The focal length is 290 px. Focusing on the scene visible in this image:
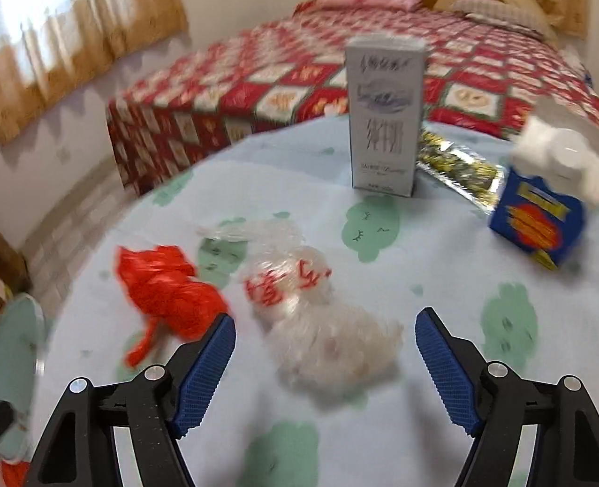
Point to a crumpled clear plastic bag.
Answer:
[320,315]

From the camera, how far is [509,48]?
64.0 cm

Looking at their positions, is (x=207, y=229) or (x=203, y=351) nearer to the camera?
(x=203, y=351)

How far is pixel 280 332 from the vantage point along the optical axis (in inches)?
5.59

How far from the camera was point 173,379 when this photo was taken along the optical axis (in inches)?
2.96

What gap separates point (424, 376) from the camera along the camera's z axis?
142 mm

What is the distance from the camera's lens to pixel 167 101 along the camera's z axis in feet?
1.978

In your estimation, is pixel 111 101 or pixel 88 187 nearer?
pixel 111 101

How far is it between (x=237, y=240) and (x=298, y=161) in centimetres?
10.4

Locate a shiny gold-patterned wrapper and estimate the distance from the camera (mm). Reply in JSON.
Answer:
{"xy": [458, 165], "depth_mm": 229}

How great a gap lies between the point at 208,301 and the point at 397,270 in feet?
0.411

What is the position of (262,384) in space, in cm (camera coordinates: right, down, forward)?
(-2.3, 8.3, 15.6)

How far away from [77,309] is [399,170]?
312mm

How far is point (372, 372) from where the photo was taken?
0.444ft

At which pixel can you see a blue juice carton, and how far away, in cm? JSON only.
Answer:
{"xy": [543, 211], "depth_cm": 14.6}

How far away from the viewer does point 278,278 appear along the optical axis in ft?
0.512

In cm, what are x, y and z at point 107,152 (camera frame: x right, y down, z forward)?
(-136.1, -62.2, 164.1)

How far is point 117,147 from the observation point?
1023 millimetres

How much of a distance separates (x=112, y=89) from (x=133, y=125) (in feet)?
3.778

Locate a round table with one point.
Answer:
(560, 353)

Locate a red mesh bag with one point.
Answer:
[170, 292]

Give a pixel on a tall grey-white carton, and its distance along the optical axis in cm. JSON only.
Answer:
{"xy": [384, 114], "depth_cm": 18.8}

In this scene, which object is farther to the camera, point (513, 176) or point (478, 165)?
point (478, 165)
